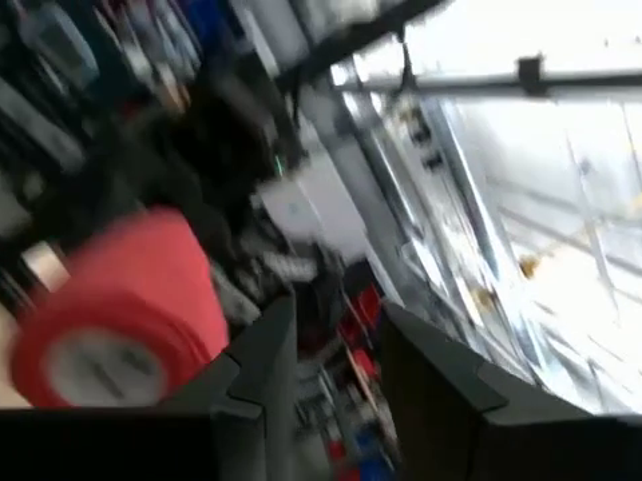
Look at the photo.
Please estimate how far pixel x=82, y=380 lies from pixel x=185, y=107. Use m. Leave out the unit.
0.15
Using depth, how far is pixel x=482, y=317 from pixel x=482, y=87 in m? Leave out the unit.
3.41
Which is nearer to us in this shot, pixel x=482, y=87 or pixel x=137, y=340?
pixel x=137, y=340
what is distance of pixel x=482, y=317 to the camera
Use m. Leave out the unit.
5.00
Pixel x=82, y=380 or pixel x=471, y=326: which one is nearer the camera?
pixel x=82, y=380
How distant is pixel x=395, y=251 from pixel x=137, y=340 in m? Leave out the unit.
5.19
